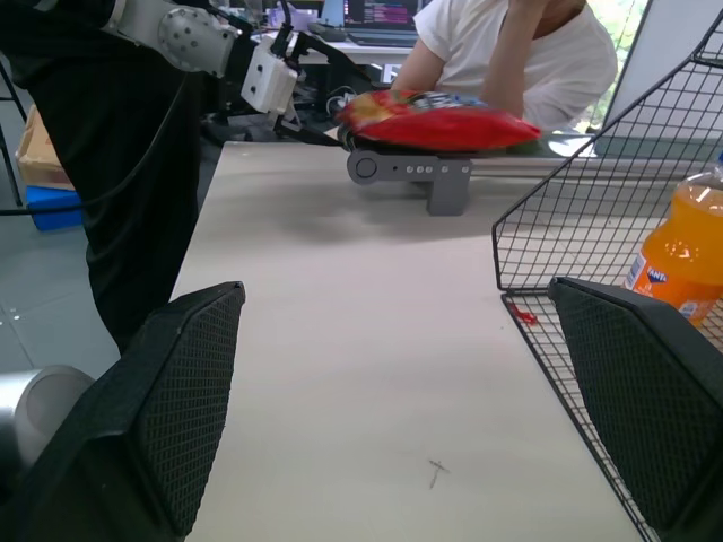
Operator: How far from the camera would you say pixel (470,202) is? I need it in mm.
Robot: 558 mm
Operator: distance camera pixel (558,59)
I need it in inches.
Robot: 34.9 in
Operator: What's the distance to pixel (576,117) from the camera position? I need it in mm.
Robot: 923 mm
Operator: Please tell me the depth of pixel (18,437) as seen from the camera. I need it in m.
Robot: 0.285 m
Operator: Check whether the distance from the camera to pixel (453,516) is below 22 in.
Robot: Yes
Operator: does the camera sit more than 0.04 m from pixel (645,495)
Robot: Yes
